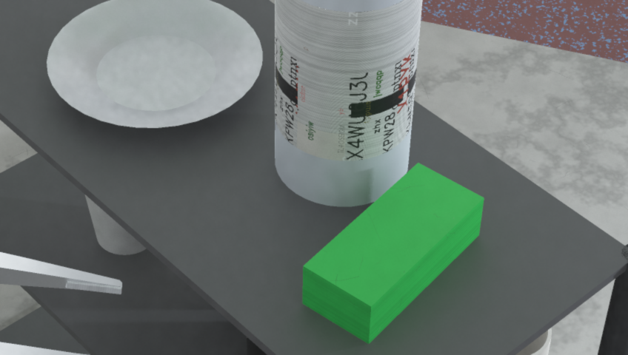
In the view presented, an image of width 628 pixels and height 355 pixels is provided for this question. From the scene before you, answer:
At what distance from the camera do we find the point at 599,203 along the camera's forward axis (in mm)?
1482

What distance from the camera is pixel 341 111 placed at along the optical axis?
899 mm

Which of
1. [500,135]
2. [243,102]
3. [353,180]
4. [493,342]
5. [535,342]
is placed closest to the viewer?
[493,342]

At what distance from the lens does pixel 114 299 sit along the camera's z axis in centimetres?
113.1

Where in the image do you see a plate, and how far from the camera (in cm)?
(154, 61), 105.1 cm

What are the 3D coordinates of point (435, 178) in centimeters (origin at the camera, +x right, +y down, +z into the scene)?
(7.5, 0.1, 92.8)

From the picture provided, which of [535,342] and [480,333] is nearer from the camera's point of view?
[480,333]

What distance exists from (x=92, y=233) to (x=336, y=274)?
36.5 centimetres

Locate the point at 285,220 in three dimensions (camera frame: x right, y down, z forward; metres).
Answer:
(-0.018, 0.027, 0.945)

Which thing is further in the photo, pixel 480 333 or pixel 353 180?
pixel 353 180

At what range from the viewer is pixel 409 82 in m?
0.91

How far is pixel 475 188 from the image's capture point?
969mm

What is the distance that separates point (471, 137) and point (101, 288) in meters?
0.72

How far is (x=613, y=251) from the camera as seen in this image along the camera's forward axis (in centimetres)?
93.1

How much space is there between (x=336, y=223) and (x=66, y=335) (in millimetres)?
470

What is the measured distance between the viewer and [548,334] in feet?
4.02

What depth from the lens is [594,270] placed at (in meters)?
0.92

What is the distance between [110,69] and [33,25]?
0.08 m
